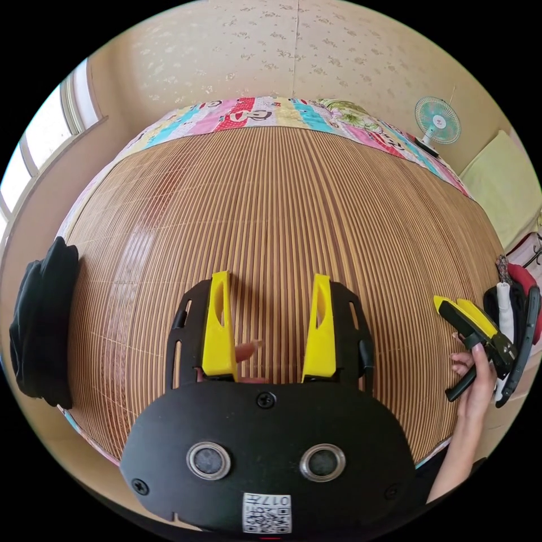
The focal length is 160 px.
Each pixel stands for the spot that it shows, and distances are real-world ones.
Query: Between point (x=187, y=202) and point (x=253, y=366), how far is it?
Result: 24.3 centimeters.
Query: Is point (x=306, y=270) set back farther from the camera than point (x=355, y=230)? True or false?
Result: False.
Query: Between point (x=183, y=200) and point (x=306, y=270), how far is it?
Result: 22.0 centimeters.
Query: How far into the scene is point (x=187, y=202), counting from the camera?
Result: 21.4 centimeters.
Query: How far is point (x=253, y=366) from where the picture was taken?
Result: 13.4 centimeters.
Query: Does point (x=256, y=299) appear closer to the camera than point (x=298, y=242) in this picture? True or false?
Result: True.
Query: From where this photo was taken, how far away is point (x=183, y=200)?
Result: 21.7 centimeters.
